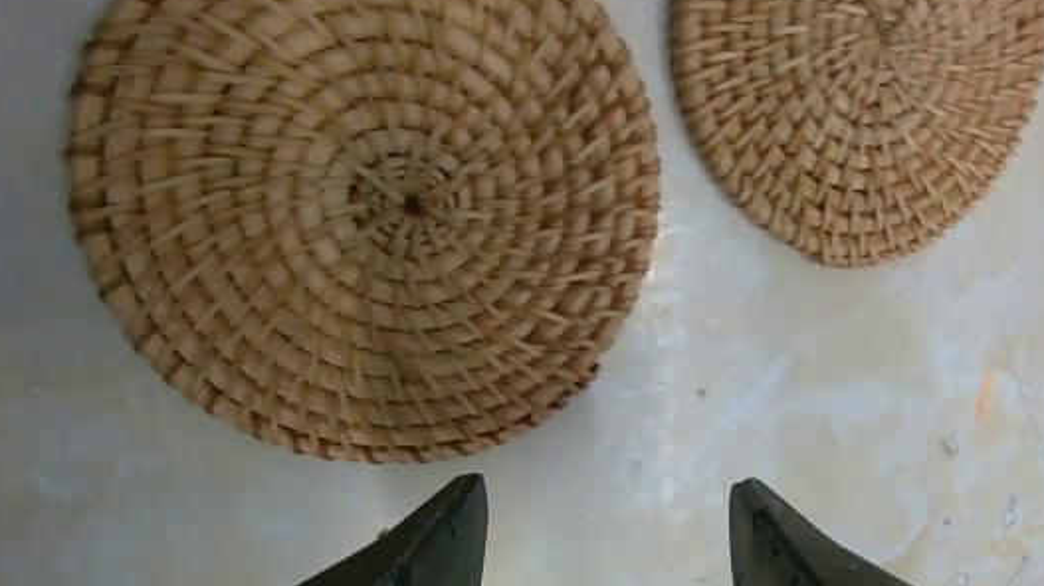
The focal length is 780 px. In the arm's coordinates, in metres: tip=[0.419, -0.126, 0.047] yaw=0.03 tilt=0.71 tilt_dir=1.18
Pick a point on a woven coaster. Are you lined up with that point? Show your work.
Woven coaster: pixel (363, 151)
Spot straight below the gripper: (566, 453)
Offset right in the picture: about -0.040 m
Offset up in the picture: about 0.065 m
Picture right, in the arm's axes = (cos(yaw), sin(yaw)) = (cos(0.03), sin(0.03)) = (1.000, 0.030)
Picture up, in the arm's axes = (-sin(yaw), cos(yaw)) = (-0.030, 1.000)
Move = offset right * picture right + offset up * picture up = -0.040 * (1.000, 0.030) + 0.065 * (-0.030, 1.000) = (-0.042, 0.064) m
New position = tip + move = (0.419, -0.126) + (-0.042, 0.064) = (0.377, -0.062) m
Distance to move = sqrt((-0.042)^2 + 0.064^2) = 0.077 m
Lined up (within 0.02 m)? 0.077 >= 0.02, so no
